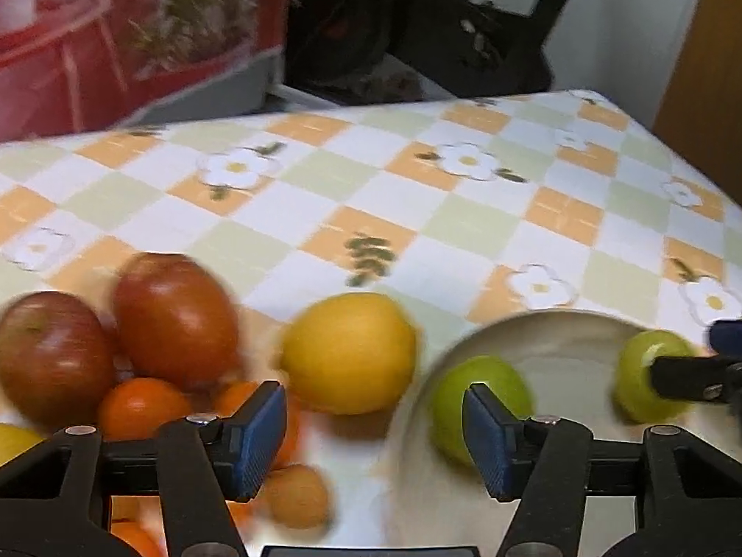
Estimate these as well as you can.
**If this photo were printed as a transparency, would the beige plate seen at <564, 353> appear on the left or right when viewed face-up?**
right

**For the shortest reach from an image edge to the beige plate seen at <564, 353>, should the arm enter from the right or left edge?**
right

